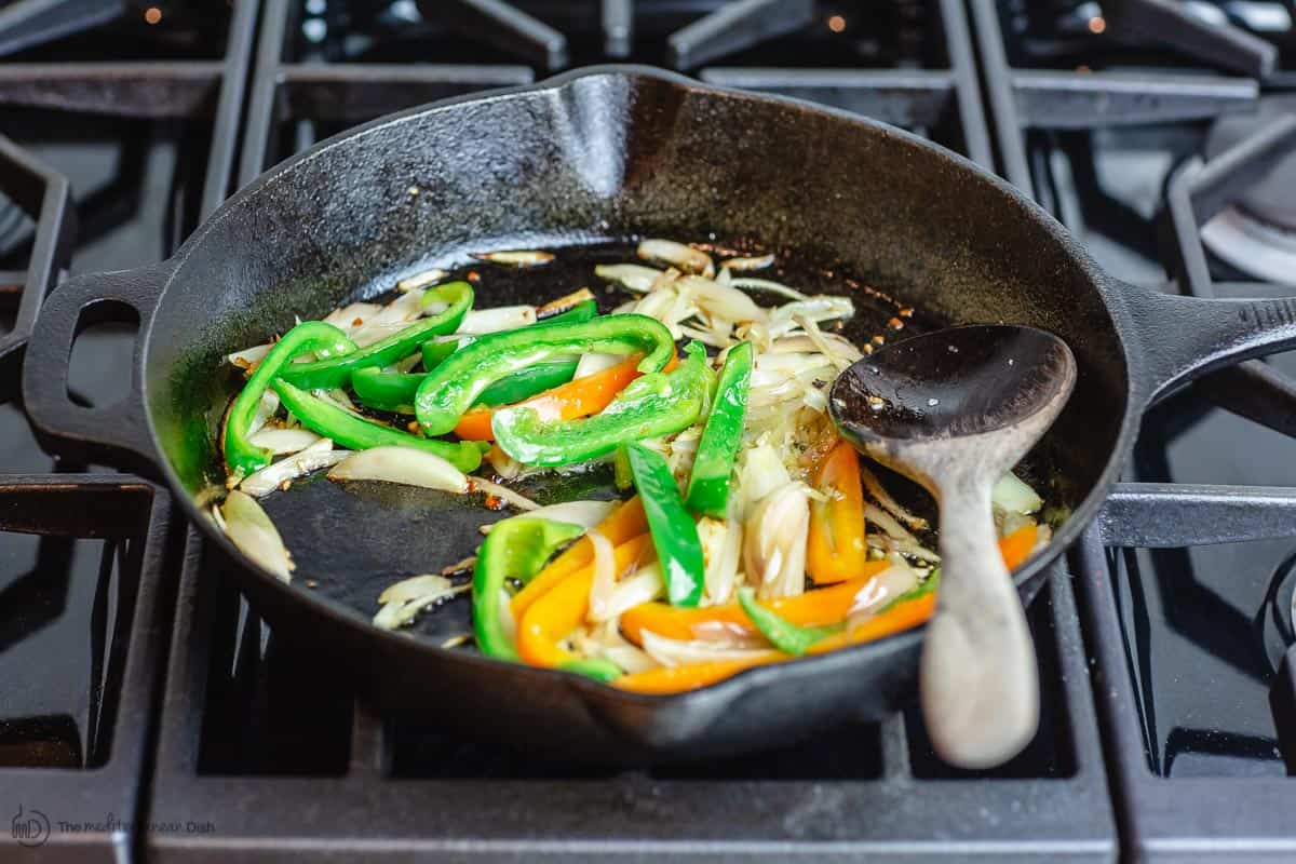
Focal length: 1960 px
the wooden spoon handle near (977, 643)-the wooden spoon near (960, 461) closer to camera ... The wooden spoon handle
the sliced onion near (401, 469) span across ... 12 millimeters
depth to the sliced onion near (401, 469) ... 661 millimeters
the orange bell pepper strip near (738, 619) grip opening ... 10 millimeters
